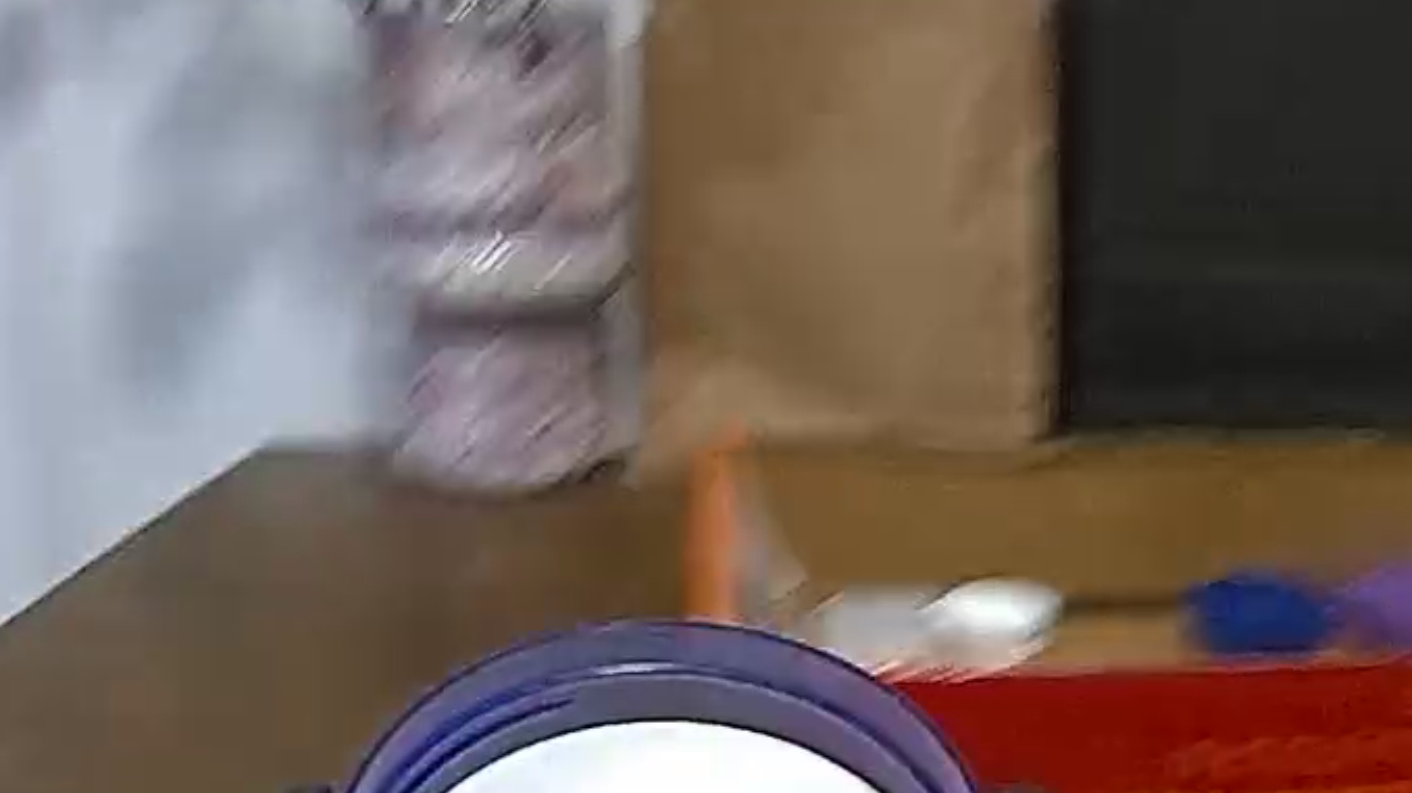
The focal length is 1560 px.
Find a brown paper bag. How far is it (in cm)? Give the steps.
Pixel: (844, 123)
Opposite edges: (641, 209), (1053, 204)
Apparent size = √((1053 - 641)² + (209 - 204)²) = 412 px
True size ≈ 20.7 cm
Distance from the camera = focal length × true size / apparent size = 1560 × 20.7 / 412 = 78.4 cm
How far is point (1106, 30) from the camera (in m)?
0.673
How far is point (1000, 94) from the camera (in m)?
0.724
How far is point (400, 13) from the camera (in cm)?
70.4
